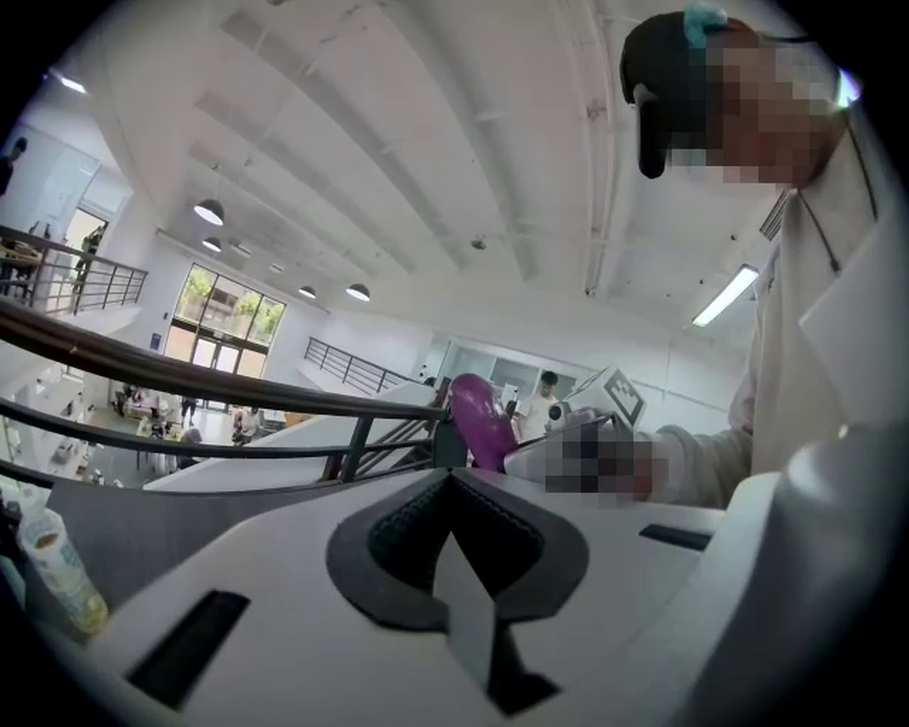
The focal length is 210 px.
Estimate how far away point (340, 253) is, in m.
4.607
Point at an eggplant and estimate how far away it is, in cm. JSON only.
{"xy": [480, 419], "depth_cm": 17.3}
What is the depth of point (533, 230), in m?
2.661
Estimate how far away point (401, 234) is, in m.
3.831
